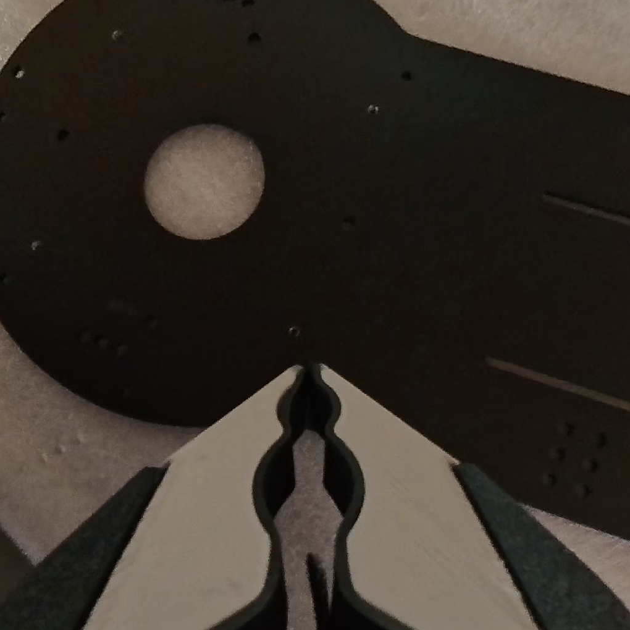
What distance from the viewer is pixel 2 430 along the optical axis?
0.517 feet

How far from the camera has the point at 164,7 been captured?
7.68 inches

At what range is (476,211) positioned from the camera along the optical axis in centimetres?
16.7

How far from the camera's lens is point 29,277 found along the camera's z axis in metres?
0.17

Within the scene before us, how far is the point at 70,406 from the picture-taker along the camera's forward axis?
159mm

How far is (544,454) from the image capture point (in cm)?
14.3

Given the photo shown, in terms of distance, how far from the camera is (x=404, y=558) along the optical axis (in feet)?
0.23

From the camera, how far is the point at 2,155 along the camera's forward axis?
0.599 ft

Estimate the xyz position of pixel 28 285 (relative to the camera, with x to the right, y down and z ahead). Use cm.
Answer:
(-9.4, -0.6, 16.9)

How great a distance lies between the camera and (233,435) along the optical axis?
10.1cm
